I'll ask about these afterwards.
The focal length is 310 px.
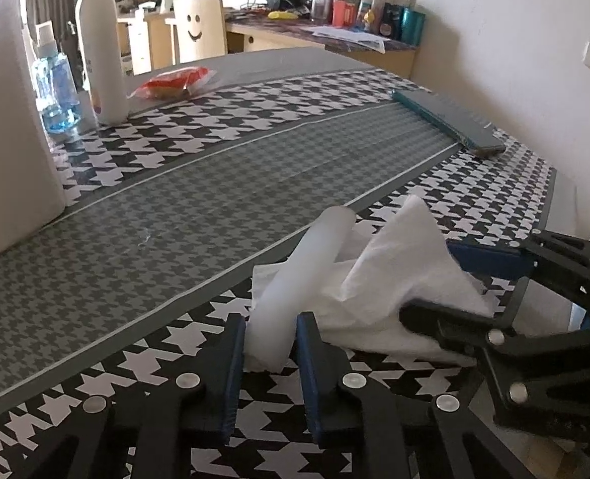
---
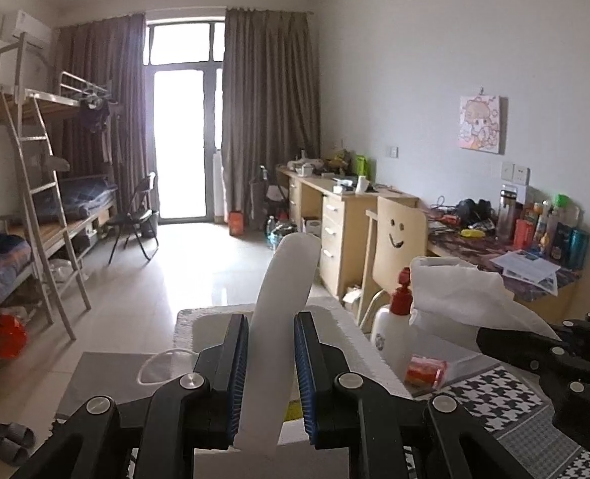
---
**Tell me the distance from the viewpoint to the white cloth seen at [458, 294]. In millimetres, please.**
111 mm.

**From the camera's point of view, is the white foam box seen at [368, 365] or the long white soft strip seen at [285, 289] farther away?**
The white foam box.

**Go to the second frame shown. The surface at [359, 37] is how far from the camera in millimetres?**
2364 mm.

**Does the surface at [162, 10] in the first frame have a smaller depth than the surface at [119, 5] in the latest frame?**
Yep.

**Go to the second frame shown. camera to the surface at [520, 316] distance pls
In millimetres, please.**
120 mm.

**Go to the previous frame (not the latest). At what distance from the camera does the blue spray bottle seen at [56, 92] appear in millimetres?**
218 mm.

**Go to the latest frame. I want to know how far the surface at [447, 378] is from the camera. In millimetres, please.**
409 mm.

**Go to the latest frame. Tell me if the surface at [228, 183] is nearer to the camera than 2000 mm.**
Nope.

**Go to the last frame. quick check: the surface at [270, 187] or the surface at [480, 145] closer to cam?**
The surface at [480, 145].

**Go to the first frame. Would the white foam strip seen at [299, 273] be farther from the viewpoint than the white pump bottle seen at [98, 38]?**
Nope.

